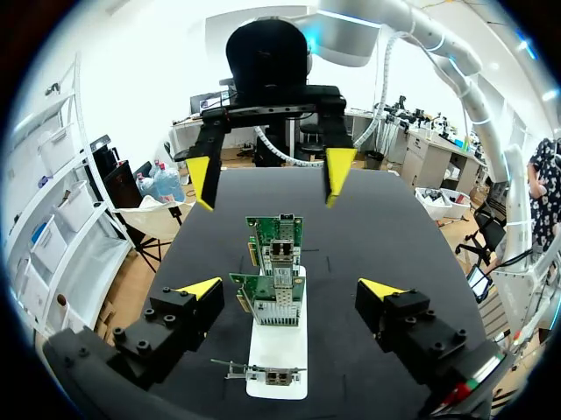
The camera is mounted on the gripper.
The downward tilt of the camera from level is 38 deg.
